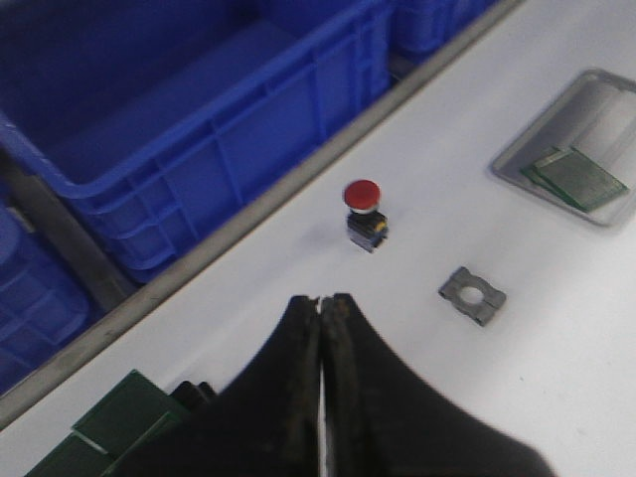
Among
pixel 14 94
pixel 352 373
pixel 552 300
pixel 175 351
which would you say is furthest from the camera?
pixel 14 94

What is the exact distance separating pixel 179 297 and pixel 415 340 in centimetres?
26.0

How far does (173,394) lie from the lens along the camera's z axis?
0.432 meters

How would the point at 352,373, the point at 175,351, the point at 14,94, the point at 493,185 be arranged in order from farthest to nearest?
the point at 14,94, the point at 493,185, the point at 175,351, the point at 352,373

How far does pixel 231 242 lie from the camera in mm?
572

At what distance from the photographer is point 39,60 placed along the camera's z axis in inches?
24.05

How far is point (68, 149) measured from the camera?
0.647 metres

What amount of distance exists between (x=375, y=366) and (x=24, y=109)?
0.684 meters

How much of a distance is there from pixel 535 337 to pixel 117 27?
628 millimetres

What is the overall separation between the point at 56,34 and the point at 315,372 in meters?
0.655

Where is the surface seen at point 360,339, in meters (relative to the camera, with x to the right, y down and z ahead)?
(0.008, 0.024, 0.097)

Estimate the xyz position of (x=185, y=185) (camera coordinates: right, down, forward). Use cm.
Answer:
(-13.1, -3.1, 47.9)

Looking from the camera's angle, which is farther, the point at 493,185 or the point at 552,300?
the point at 493,185

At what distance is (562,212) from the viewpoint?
53.0cm

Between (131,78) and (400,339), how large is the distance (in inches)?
20.72

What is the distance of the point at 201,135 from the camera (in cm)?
45.5

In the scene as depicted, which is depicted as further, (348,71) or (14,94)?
(14,94)

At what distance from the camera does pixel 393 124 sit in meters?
0.668

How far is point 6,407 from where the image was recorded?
465 mm

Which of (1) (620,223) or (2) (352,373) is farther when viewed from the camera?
(1) (620,223)

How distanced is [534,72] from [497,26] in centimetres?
12.8

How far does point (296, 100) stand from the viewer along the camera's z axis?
1.744ft

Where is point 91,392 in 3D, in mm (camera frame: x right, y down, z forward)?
(-224, 173, 484)
